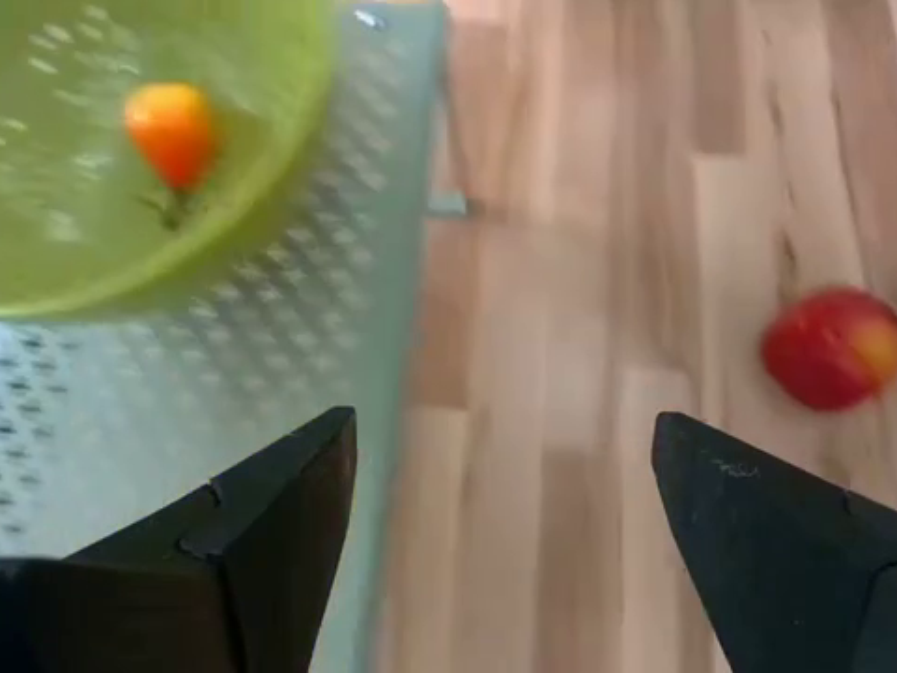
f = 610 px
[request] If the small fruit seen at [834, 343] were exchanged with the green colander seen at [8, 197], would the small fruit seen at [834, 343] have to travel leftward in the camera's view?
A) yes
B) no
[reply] A) yes
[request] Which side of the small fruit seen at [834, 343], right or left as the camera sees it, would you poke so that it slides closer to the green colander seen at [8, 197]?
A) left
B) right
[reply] B) right
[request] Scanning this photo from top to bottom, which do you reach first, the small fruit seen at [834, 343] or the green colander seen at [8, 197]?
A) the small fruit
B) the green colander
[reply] B) the green colander
